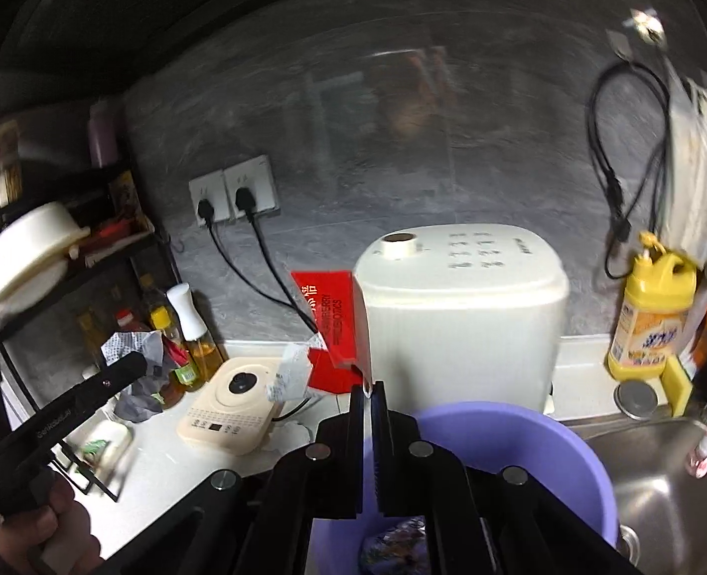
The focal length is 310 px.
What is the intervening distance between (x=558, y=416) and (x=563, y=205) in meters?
0.30

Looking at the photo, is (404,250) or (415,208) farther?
(415,208)

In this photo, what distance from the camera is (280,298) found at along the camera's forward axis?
0.54 m

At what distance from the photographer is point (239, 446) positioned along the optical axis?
379 millimetres

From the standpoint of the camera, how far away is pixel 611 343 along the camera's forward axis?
0.38 m

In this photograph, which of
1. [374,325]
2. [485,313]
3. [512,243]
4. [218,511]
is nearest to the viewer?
[218,511]

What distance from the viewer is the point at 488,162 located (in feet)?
1.17

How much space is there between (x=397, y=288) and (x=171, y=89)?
55.8 centimetres

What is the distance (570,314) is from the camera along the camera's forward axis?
1.319 feet

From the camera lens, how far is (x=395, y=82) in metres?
0.34

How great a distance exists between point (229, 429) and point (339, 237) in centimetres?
34.3

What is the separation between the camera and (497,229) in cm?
32.1

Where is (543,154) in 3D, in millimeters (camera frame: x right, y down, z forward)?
(250, -184, 325)

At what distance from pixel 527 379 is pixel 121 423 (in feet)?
2.36

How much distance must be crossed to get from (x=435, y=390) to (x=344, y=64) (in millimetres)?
418

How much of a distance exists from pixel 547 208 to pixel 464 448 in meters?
0.33

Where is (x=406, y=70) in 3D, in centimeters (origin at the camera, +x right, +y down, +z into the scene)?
(6.7, -29.0, 32.9)

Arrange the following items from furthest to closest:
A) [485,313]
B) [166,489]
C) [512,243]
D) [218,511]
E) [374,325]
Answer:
[166,489] → [512,243] → [374,325] → [485,313] → [218,511]

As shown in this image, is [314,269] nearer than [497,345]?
No

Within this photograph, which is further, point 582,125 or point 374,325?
point 582,125

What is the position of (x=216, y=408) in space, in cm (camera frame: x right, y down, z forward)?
(-23.7, 20.3, 46.0)

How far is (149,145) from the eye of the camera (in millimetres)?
466

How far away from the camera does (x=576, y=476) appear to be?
14.1 cm
